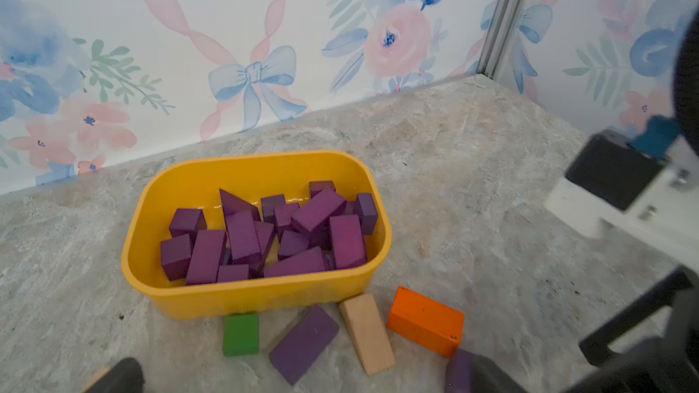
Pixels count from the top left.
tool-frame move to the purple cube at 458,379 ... Right 118 mm / down 161 mm / forward 106 mm.
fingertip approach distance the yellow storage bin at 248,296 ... 154 mm.
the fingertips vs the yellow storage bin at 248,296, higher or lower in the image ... Lower.
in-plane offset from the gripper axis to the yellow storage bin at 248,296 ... Left 50 mm / down 129 mm.
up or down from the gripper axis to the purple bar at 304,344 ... Down.
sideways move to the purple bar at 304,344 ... Left 2 mm.
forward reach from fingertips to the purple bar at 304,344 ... 137 mm.
